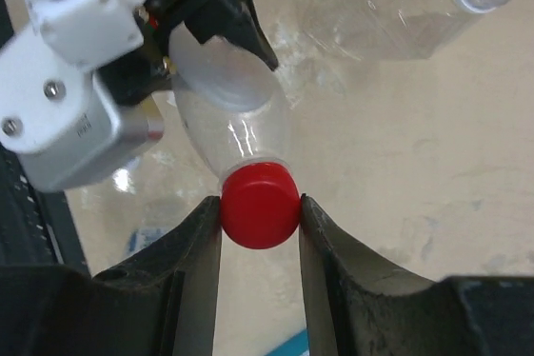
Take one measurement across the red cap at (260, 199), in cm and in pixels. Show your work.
True size ~ 3.2 cm
Endpoints: (260, 163), (260, 248)
Size in pixels = 248 - 163 = 85 px
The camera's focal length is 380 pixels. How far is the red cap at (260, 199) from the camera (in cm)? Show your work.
Distance from the camera = focal length * true size / size in pixels = 380 * 3.2 / 85 = 14.3 cm
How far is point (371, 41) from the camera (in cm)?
31.2
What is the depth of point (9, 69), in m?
0.108
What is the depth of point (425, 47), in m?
0.274
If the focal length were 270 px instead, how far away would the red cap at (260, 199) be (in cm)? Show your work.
Distance from the camera = focal length * true size / size in pixels = 270 * 3.2 / 85 = 10.2 cm
